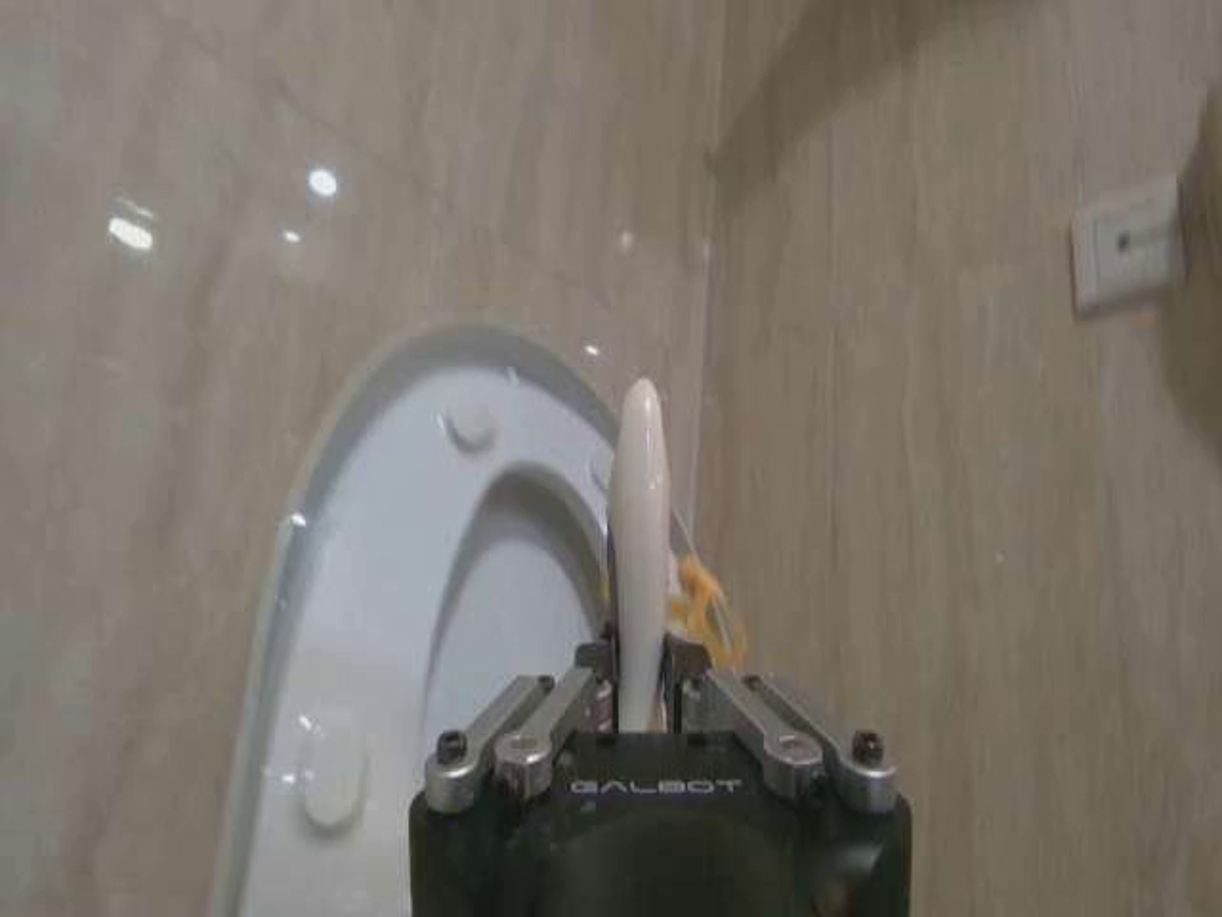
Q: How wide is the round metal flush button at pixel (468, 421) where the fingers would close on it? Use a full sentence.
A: A gripper closing on the round metal flush button at pixel (468, 421) needs an opening of about 3.9 centimetres.
